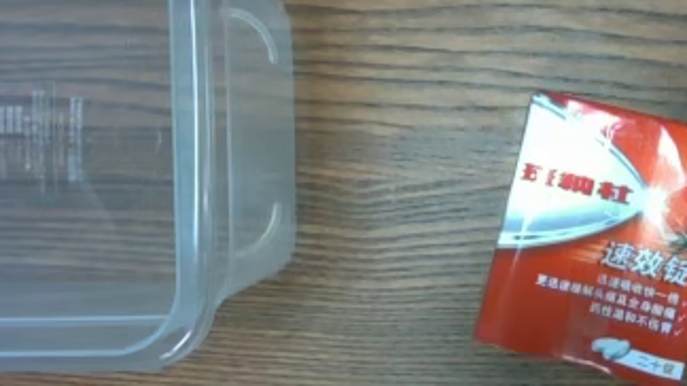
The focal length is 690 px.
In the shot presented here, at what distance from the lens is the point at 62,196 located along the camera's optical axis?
309 mm

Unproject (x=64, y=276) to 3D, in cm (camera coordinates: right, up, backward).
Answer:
(-11.4, -3.5, -31.0)

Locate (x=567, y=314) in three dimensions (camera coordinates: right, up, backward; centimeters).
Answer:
(7.4, -4.0, -21.9)

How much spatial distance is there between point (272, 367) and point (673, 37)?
202 millimetres

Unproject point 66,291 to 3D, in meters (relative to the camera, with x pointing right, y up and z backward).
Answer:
(-0.113, -0.041, -0.310)

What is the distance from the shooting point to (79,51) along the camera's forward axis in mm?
306

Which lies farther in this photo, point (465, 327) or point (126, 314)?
point (126, 314)

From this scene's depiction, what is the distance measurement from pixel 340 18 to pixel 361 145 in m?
0.051

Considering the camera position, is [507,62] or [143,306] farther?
[143,306]

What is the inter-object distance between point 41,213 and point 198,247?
0.160 meters

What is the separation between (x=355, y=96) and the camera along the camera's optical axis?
0.273 metres

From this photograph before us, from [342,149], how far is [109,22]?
0.112 m

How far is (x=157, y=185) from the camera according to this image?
0.974 ft

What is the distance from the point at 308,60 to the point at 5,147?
0.137m

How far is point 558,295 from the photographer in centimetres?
21.9

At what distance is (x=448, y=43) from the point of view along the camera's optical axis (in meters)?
0.262

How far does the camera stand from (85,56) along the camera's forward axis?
12.01 inches

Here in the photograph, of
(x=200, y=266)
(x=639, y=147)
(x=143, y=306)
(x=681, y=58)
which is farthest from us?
(x=143, y=306)

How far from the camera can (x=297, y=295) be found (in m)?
0.282

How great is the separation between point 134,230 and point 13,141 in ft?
0.218

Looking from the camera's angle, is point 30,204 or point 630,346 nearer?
point 630,346

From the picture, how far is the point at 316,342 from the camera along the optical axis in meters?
0.280

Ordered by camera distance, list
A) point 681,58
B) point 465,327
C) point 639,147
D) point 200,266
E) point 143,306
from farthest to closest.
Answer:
point 143,306
point 465,327
point 681,58
point 639,147
point 200,266
